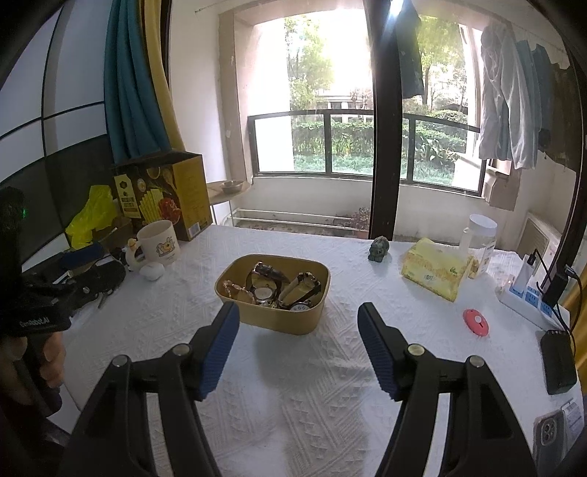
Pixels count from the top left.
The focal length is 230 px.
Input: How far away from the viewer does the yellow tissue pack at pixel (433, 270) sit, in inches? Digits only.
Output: 13.2
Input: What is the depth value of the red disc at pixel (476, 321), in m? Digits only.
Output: 0.253
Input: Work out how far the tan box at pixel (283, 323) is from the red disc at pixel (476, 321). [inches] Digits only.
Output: 11.9
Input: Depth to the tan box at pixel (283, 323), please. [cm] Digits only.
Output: 29.4
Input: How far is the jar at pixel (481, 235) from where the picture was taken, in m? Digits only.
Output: 0.317
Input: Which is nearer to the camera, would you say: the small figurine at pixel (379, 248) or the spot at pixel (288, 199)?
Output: small figurine at pixel (379, 248)
